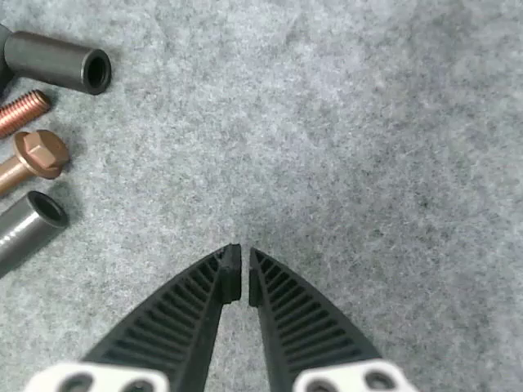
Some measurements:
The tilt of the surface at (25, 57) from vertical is 67°.
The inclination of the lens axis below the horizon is 82°.
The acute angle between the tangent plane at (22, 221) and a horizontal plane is 2°.
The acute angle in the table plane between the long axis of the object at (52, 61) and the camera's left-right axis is 15°.
